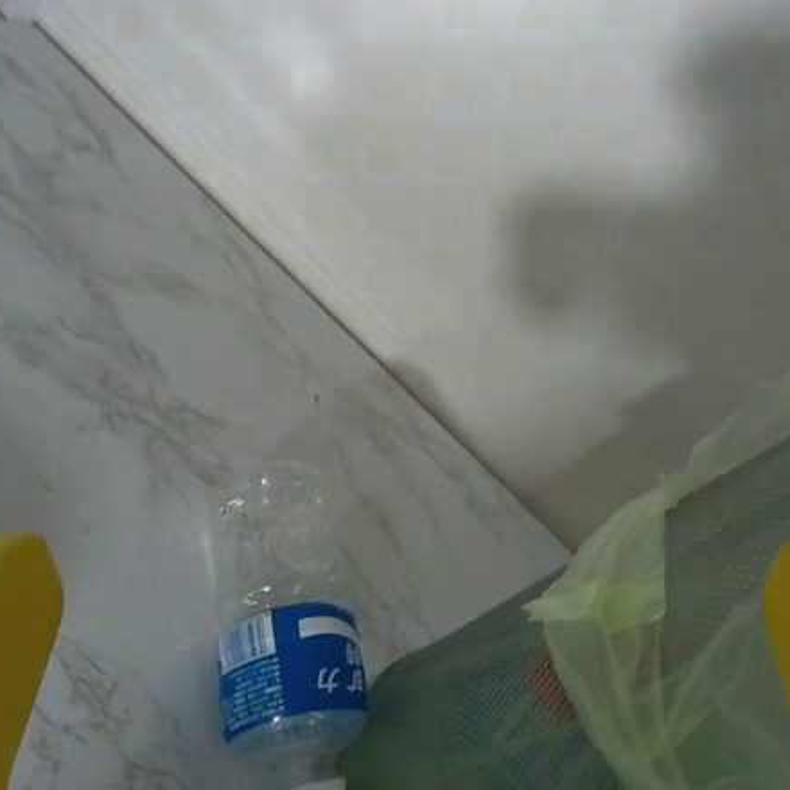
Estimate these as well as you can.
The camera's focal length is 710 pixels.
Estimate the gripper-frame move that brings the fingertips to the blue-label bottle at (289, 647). 0.051 m to the left, 0.178 m down, 0.126 m forward
